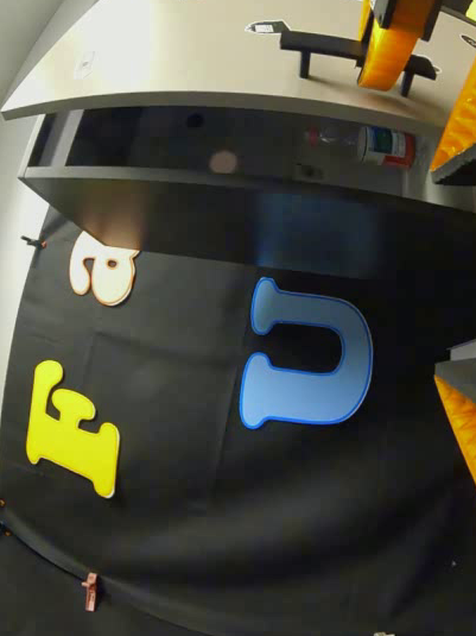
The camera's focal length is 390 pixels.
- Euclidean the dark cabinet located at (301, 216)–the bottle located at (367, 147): 224 millimeters
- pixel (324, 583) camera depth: 665 millimeters
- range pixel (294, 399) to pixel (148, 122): 682 millimeters
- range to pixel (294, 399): 753 millimeters
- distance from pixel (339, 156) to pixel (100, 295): 707 millimeters
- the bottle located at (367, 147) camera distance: 504 millimeters
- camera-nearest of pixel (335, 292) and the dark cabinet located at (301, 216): The dark cabinet located at (301, 216)
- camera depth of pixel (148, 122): 713 millimeters
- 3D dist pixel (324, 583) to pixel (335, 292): 654 millimeters
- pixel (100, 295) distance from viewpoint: 895 millimeters
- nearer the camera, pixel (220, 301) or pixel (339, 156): Pixel (339, 156)
